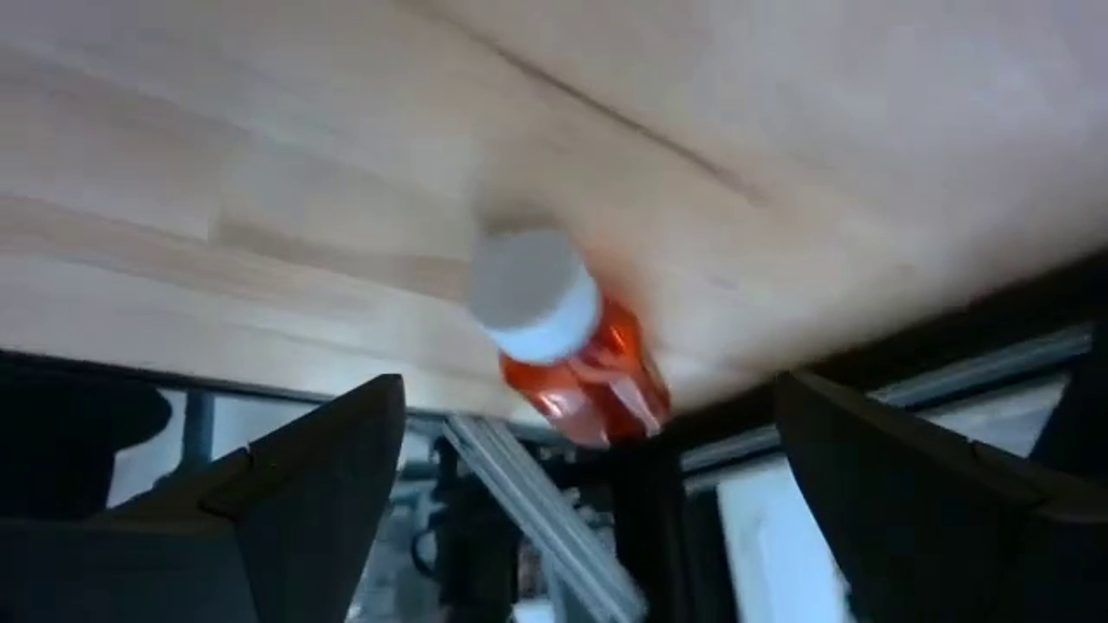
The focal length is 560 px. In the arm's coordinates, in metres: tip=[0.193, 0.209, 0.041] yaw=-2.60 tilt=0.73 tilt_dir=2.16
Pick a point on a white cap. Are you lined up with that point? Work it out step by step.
White cap: at (537, 305)
Spot straight below the gripper: (587, 188)
Gap right in the image ≈ -0.013 m
Gap up in the image ≈ -0.012 m
Image right, in the arm's axes = (cos(yaw), sin(yaw)) = (cos(-2.60), sin(-2.60)) = (-0.857, -0.516)
Image up, in the arm's axes = (-sin(yaw), cos(yaw)) = (0.516, -0.857)
Move = gap right * image right + gap up * image up = -0.013 * (-0.857, -0.516) + (-0.012) * (0.516, -0.857) = (0.005, 0.017) m
Target = tip + move = (0.193, 0.209) + (0.005, 0.017) = (0.198, 0.226) m
Length of the move = sqrt(0.005^2 + 0.017^2) = 0.018 m
Lined up (within 0.02 m)? 0.018 < 0.02, so yes
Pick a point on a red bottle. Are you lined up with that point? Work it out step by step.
Red bottle: at (579, 369)
Spot straight below the gripper: (587, 188)
Gap right in the image ≈ -0.002 m
Gap up in the image ≈ -0.042 m
Image right, in the arm's axes = (cos(yaw), sin(yaw)) = (cos(-2.60), sin(-2.60)) = (-0.857, -0.516)
Image up, in the arm's axes = (-sin(yaw), cos(yaw)) = (0.516, -0.857)
Move = gap right * image right + gap up * image up = -0.002 * (-0.857, -0.516) + (-0.042) * (0.516, -0.857) = (-0.020, 0.037) m
Target = tip + move = (0.193, 0.209) + (-0.020, 0.037) = (0.173, 0.246) m
Length of the move = sqrt((-0.020)^2 + 0.037^2) = 0.042 m
Lined up (within 0.02 m)? 0.042 >= 0.02, so no
